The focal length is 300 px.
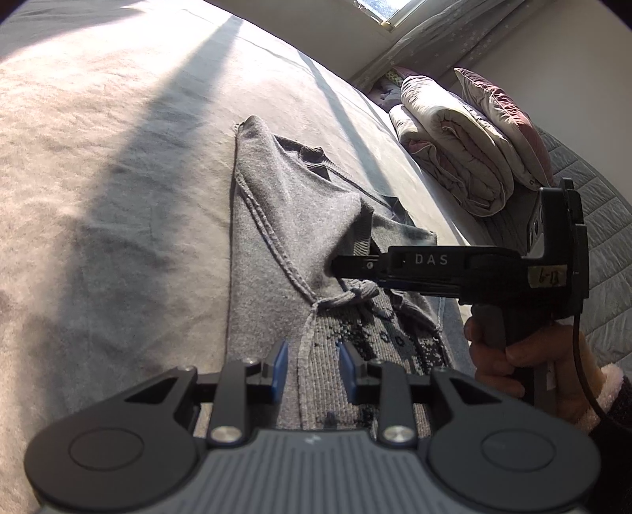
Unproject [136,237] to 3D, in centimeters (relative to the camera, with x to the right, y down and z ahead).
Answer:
(-9.9, -2.3, 14.6)

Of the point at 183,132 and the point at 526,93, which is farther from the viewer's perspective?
the point at 526,93

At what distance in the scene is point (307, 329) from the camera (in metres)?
0.185

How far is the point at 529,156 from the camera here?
0.820m

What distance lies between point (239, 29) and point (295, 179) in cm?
84.6

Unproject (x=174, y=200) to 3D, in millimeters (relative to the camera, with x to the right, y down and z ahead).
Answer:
(-91, -52, 178)

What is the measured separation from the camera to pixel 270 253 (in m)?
0.195

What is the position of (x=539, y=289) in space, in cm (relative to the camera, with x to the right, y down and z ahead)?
(13.4, 0.6, 13.6)

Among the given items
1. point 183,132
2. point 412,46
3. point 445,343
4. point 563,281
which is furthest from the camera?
point 412,46

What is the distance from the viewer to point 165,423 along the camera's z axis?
2.33 inches

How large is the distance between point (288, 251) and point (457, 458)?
6.72 inches

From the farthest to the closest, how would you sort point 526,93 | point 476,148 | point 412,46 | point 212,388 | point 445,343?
point 412,46 → point 526,93 → point 476,148 → point 445,343 → point 212,388

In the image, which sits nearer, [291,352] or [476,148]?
[291,352]

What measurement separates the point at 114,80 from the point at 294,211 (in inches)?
9.31

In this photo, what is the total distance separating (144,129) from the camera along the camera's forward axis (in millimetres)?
194

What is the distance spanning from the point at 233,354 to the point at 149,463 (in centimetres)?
10.0

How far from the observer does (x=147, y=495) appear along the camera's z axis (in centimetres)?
3.8

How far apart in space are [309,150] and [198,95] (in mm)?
152

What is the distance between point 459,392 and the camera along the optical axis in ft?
0.255

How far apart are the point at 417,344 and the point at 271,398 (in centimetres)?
20.5

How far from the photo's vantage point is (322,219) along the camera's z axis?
260mm

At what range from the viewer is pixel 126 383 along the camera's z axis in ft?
0.343

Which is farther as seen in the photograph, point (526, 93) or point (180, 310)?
point (526, 93)
